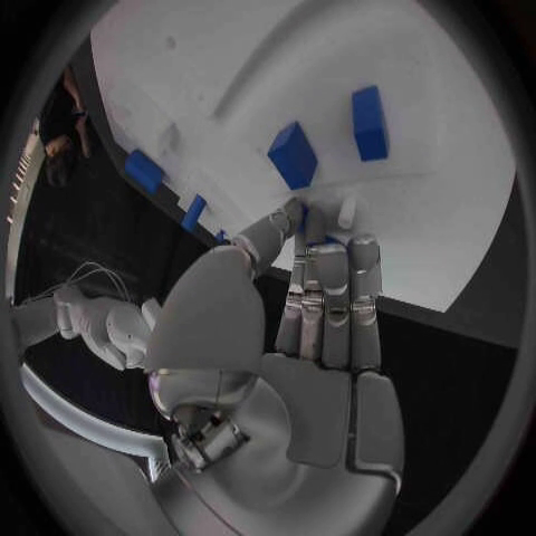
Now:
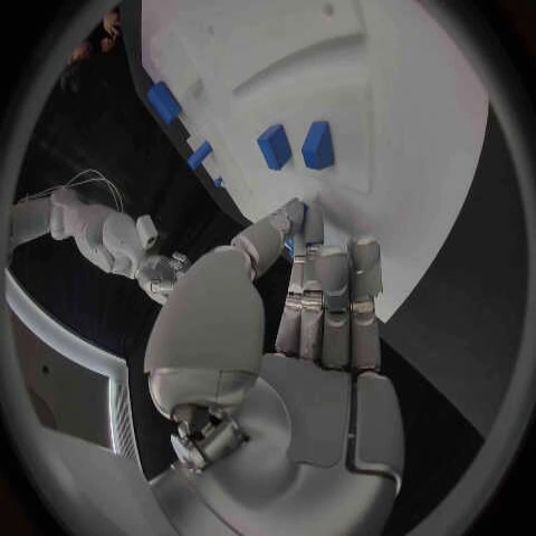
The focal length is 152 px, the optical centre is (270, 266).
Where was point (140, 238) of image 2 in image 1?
[148, 326]
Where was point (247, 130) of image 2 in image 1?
[244, 156]
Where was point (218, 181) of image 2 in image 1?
[220, 235]
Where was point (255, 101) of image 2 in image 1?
[248, 107]
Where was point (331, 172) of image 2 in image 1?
[379, 163]
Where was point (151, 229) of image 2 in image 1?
[160, 310]
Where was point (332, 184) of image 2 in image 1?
[377, 181]
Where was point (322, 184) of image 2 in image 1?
[362, 186]
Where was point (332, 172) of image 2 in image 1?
[380, 163]
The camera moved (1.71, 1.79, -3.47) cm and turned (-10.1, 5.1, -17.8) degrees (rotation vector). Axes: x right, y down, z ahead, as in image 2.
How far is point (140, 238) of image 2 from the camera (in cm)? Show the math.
Match in image 1: (148, 326)
Lens distortion: too large to triangulate
Estimated depth ≈ 24.2 cm
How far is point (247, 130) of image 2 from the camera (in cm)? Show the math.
Match in image 1: (244, 156)
Lens distortion: too large to triangulate
Estimated depth ≈ 11.8 cm
